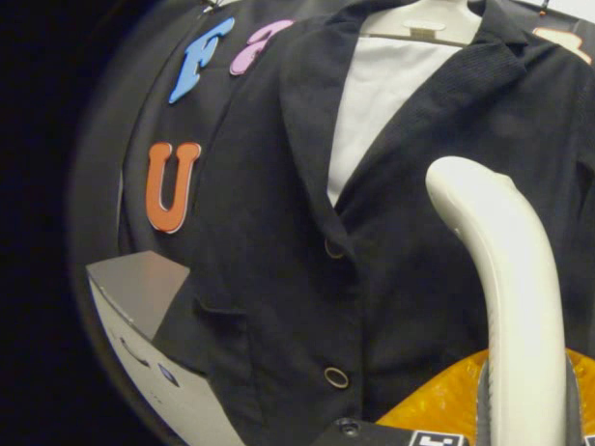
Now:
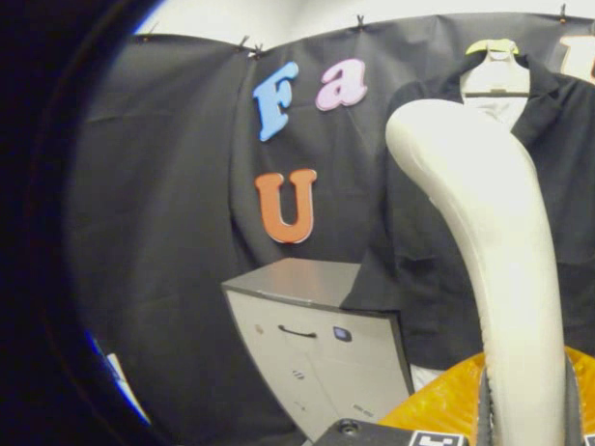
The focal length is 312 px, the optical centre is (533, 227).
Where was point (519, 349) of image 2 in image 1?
moved
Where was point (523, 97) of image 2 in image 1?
[460, 46]
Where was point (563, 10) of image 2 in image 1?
[547, 1]
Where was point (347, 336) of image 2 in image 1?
out of view
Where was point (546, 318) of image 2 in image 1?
moved
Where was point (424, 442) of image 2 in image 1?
on the gripper
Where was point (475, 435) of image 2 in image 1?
on the gripper
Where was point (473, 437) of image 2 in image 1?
on the gripper
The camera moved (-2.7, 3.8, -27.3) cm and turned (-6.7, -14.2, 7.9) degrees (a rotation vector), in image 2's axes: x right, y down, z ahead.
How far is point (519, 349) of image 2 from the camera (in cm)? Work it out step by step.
In image 1: it moved, so can't triangulate
Depth by eye: about 10.2 cm
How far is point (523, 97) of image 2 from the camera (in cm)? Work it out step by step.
In image 1: (460, 46)
Lens distortion: too large to triangulate
Depth by eye: about 52.4 cm
